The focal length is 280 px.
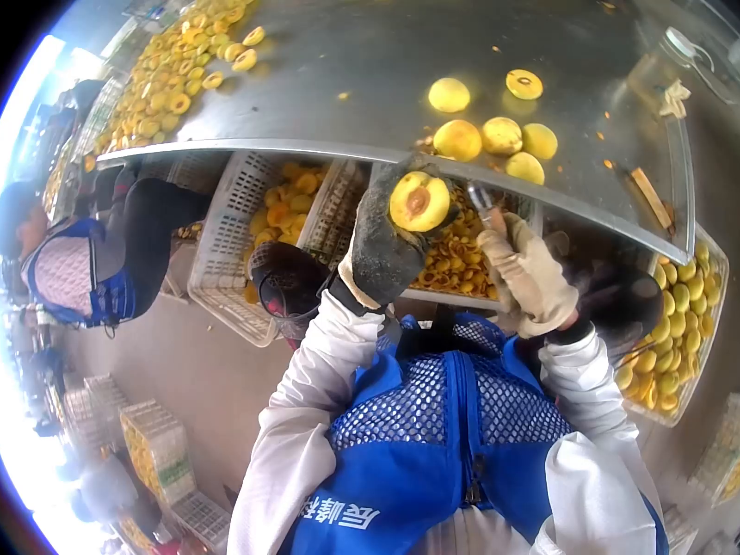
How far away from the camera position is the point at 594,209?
0.30 metres

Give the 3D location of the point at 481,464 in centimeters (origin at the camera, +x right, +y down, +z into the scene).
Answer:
(7.7, 13.6, 16.1)

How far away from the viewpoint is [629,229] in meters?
0.28

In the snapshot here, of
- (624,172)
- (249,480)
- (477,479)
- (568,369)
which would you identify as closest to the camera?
(477,479)

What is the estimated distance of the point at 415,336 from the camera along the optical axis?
368 mm

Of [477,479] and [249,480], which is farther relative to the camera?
[249,480]

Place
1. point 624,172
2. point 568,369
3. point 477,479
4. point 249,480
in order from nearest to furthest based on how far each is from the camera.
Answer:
1. point 477,479
2. point 249,480
3. point 568,369
4. point 624,172

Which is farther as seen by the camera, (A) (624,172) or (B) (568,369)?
(A) (624,172)

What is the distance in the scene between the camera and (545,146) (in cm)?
34.5

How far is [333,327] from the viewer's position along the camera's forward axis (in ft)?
0.99

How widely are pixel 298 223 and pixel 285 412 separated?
0.56 m

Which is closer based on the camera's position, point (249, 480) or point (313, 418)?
point (249, 480)

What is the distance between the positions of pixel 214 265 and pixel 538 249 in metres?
0.85

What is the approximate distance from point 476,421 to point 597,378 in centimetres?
16.3

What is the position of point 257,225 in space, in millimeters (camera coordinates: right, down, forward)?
(-391, -179, 919)

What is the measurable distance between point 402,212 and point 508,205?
581mm

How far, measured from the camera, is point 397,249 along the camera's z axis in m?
0.30

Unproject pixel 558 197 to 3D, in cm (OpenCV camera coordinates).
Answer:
(25.3, -11.3, 31.4)

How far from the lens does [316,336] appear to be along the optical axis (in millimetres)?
307

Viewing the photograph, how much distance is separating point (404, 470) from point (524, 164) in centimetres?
41.5

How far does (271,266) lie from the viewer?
47.5 centimetres

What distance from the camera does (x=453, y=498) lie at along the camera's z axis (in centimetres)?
13.9

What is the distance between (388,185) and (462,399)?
215mm
